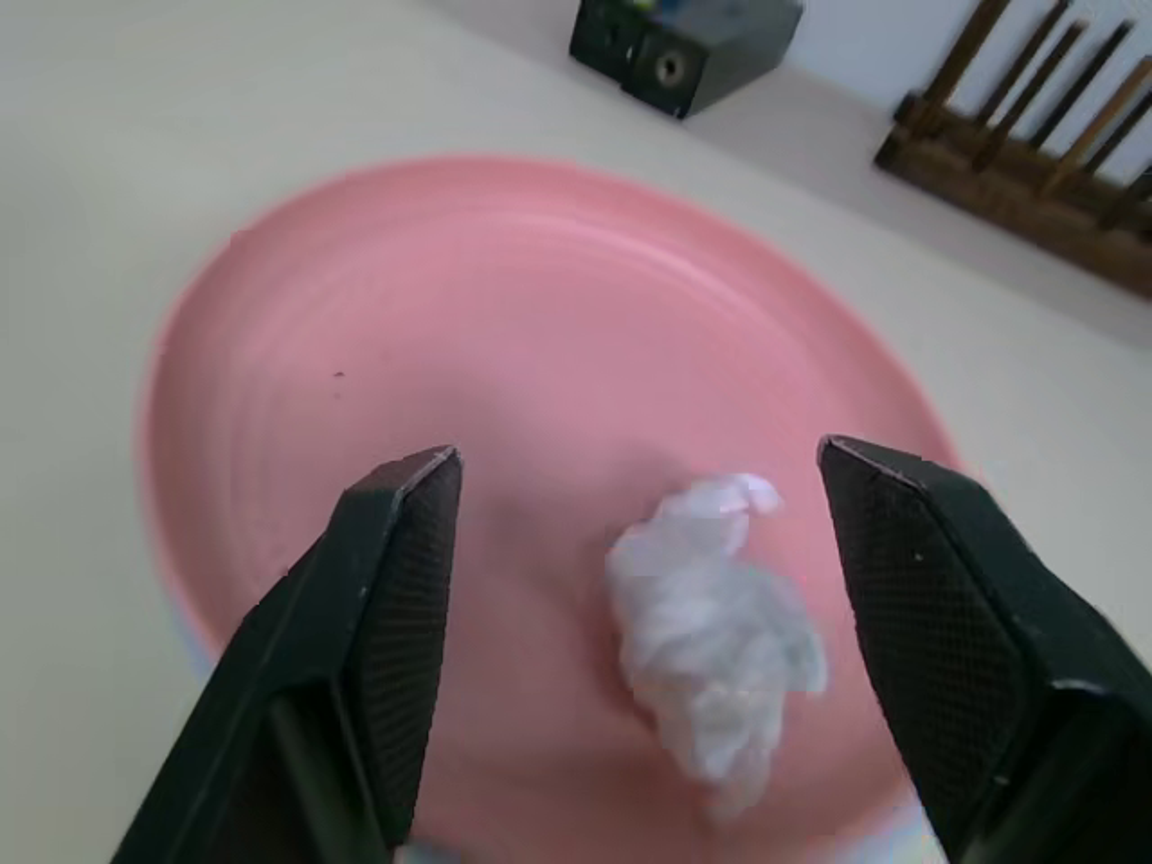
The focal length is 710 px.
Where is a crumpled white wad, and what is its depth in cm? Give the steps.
Position in the image: (715, 641)
Opposite edges: (673, 493), (763, 793)
Size in pixels = √((763 - 673)² + (793 - 493)²) = 313 px
True size ≈ 6.9 cm
Distance = focal length × true size / size in pixels = 710 × 6.9 / 313 = 15.7 cm
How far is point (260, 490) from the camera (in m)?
0.148
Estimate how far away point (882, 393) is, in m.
0.214
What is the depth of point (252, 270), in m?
0.175
